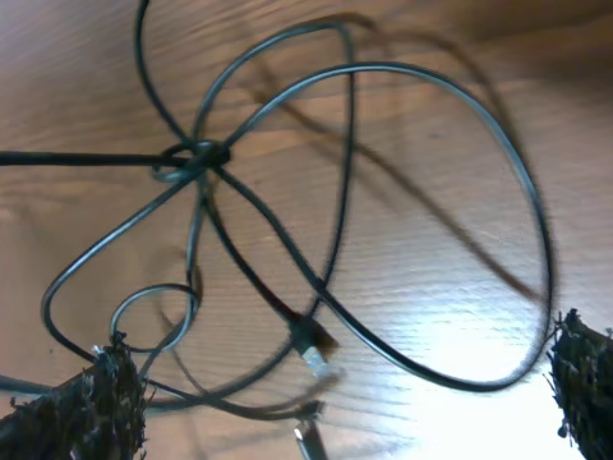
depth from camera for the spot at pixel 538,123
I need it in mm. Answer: 179
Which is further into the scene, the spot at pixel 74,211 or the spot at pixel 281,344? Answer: spot at pixel 74,211
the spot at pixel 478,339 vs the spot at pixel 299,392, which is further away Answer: spot at pixel 299,392
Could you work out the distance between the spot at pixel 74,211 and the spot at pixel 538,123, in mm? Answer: 356
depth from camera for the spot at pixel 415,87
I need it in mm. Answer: 205
